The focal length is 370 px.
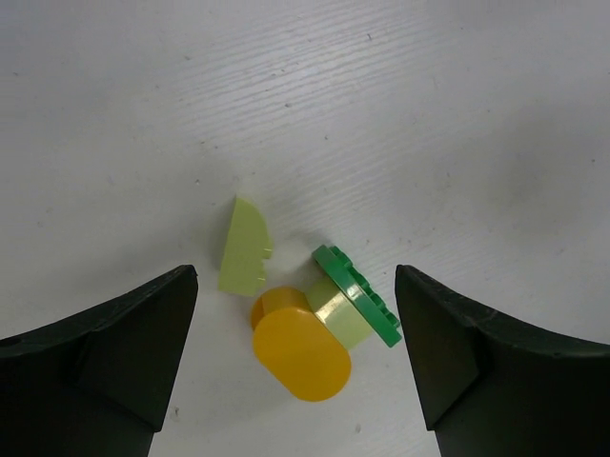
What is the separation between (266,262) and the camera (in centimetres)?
21.9

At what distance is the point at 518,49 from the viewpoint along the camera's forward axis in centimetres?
22.4

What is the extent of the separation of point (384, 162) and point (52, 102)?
0.584 ft

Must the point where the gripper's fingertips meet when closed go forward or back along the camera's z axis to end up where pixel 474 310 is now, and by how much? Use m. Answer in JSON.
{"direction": "back", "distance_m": 0.055}

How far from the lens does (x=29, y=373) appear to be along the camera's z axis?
6.3 cm

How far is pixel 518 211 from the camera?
9.62 inches

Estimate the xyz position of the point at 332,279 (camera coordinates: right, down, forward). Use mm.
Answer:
(13, 24, 201)

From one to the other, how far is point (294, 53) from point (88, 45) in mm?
103

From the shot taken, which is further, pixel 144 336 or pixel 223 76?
pixel 223 76

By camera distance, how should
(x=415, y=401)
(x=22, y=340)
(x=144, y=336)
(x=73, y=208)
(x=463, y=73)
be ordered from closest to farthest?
1. (x=22, y=340)
2. (x=144, y=336)
3. (x=73, y=208)
4. (x=463, y=73)
5. (x=415, y=401)

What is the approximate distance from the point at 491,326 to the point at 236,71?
0.175 metres

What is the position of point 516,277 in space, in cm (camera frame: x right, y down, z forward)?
(14.3, 3.0, 25.4)

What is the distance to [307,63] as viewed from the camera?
20.3cm

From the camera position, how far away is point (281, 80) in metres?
0.202

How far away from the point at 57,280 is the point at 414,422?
0.244m

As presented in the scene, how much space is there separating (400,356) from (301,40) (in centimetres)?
20.4

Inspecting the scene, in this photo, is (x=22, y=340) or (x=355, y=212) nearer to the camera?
(x=22, y=340)

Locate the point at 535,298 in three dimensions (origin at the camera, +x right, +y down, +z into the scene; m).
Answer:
(0.160, 0.046, 0.260)

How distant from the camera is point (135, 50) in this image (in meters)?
0.186

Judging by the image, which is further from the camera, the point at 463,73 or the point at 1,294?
the point at 463,73

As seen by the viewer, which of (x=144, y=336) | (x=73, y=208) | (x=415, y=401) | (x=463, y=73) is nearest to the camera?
(x=144, y=336)

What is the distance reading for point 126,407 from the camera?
0.095 metres

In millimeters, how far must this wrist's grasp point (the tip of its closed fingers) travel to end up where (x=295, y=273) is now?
75

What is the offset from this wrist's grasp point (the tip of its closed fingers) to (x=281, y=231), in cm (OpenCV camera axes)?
(-0.9, -1.7, 6.8)

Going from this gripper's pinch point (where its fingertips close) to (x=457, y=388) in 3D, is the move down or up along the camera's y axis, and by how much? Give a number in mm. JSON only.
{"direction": "down", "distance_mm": 21}

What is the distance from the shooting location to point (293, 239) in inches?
8.65

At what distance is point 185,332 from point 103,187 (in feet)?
0.338
